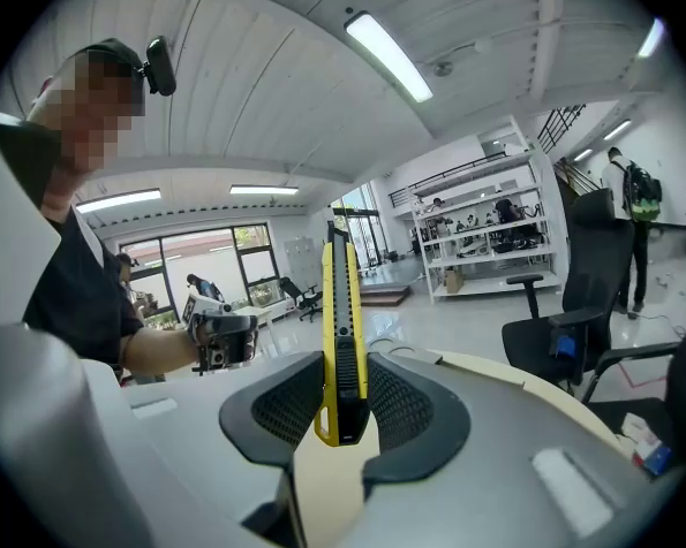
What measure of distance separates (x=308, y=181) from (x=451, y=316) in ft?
11.778

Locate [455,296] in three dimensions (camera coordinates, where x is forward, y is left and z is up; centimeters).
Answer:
(258.0, -188.3, -38.4)

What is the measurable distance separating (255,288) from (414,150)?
459.8cm

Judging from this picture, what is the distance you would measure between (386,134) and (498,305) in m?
2.987

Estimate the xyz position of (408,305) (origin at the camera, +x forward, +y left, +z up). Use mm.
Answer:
(2908, -1151, -561)

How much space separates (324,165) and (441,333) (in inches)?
127.44

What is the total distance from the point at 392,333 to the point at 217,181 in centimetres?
357.4

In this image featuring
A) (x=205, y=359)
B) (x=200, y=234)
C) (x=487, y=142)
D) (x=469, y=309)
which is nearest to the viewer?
(x=205, y=359)

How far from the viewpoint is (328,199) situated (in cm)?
428.3

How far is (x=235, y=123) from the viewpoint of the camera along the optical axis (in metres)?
1.358

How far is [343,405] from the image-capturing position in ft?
0.320

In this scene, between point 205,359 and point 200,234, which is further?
point 200,234

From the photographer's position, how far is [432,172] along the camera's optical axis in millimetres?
5875

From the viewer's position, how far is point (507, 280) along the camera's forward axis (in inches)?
77.17

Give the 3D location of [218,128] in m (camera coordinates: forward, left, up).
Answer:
(1.309, 1.376, 1.586)

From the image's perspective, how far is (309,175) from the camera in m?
2.815

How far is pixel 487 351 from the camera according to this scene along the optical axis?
124.0 cm

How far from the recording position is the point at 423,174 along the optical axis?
234.36 inches

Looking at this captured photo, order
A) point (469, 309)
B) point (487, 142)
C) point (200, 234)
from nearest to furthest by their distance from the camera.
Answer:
1. point (469, 309)
2. point (200, 234)
3. point (487, 142)

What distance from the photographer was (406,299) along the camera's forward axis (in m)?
3.192

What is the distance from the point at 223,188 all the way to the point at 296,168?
1388 mm

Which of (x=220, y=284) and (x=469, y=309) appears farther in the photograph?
(x=220, y=284)

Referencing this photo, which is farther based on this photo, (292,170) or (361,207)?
(361,207)
